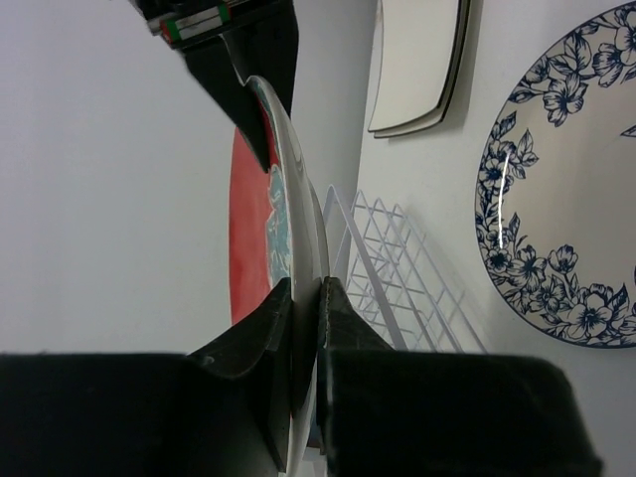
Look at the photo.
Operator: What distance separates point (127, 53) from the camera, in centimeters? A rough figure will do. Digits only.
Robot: 68
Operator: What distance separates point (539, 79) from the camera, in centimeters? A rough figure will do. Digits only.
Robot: 30
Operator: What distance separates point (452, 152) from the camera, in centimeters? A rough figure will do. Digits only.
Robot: 44
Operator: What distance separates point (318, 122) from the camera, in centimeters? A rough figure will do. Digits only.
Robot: 78
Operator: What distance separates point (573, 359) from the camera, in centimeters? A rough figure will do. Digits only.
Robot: 27
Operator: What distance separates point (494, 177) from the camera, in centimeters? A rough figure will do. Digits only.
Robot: 35
